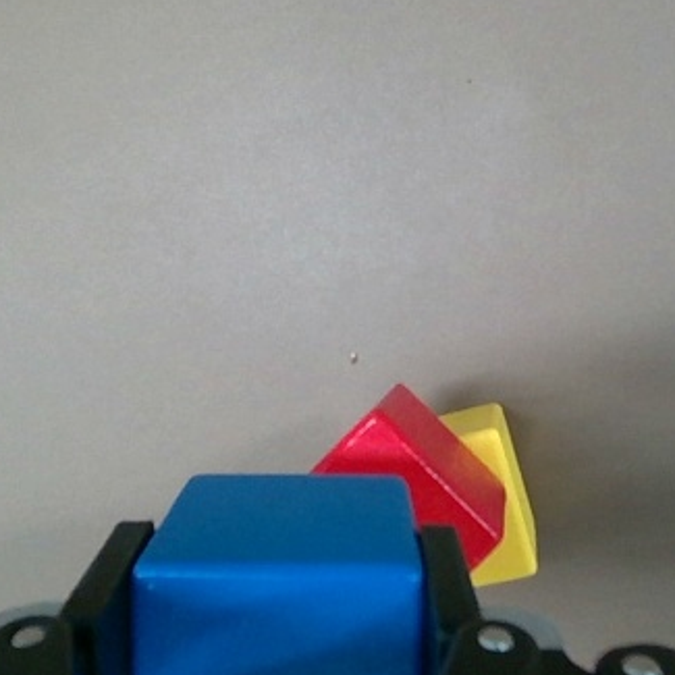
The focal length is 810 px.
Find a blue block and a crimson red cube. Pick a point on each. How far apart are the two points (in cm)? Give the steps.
Blue block: pixel (277, 622), depth ~ 13.2 cm
Crimson red cube: pixel (401, 439), depth ~ 21.1 cm
Offset across the image ~ 3.0 cm
Depth offset = 21.1 - 13.2 = 7.9 cm
Straight-line distance = sqrt(offset across the image**2 + depth offset**2) = sqrt(3.0**2 + 7.9**2) = 8.5 cm
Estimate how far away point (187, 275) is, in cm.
32.5
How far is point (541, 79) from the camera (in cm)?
29.8
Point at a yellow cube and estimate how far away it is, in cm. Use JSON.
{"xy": [478, 424], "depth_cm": 27.3}
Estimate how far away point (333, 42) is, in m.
0.312
